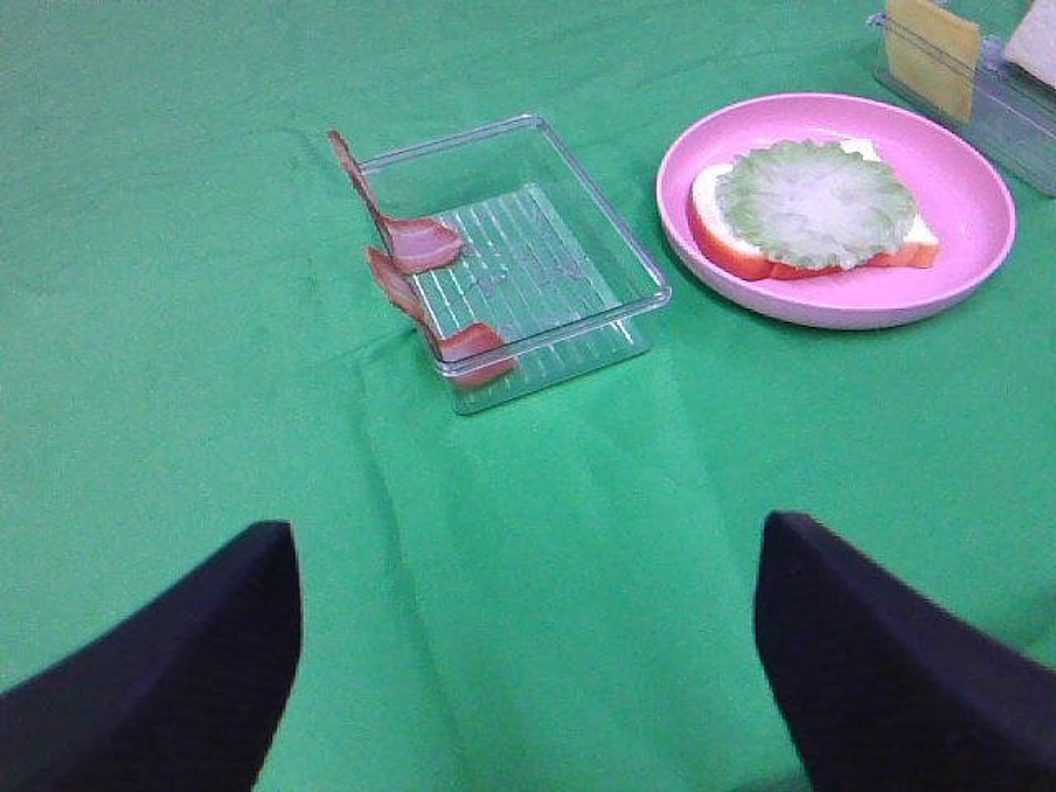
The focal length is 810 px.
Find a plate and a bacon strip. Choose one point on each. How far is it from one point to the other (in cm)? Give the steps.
Plate: pixel (966, 205), depth ≈ 51.6 cm
Bacon strip: pixel (419, 243), depth ≈ 53.5 cm
Offset across the image ≈ 34.7 cm
Depth offset = 53.5 − 51.6 = 1.9 cm
Straight-line distance = √(offset across the image² + depth offset²) = √(34.7² + 1.9²) = 34.8 cm
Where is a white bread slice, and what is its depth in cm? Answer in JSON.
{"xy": [735, 254], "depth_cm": 49.1}
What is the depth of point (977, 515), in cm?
39.2
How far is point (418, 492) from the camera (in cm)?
41.5
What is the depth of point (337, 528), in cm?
40.4
